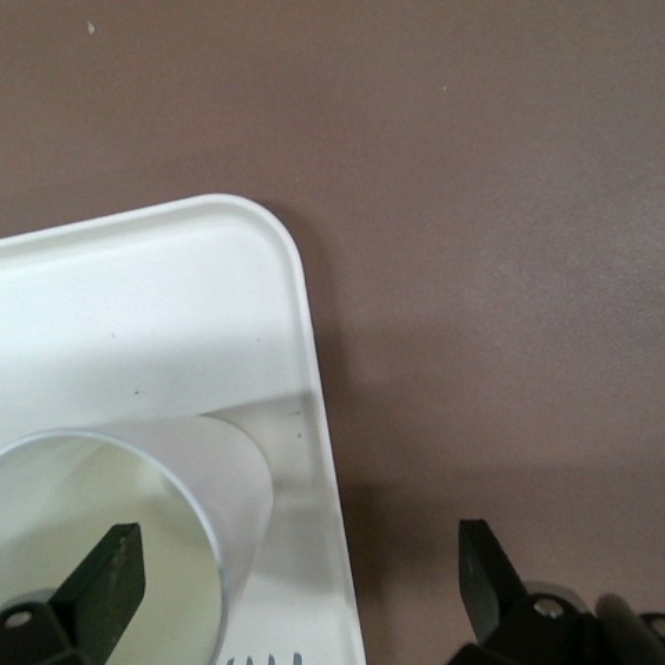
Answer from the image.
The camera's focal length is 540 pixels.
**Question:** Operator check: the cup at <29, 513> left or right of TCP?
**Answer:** Left

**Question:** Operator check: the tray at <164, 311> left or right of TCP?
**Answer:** Left

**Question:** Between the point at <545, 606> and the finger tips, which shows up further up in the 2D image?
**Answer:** The finger tips

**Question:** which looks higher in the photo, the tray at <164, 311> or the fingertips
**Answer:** The tray at <164, 311>

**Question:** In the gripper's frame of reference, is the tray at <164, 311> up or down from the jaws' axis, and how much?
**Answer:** Up 63 mm

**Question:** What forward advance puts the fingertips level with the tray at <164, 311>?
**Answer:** About 55 mm

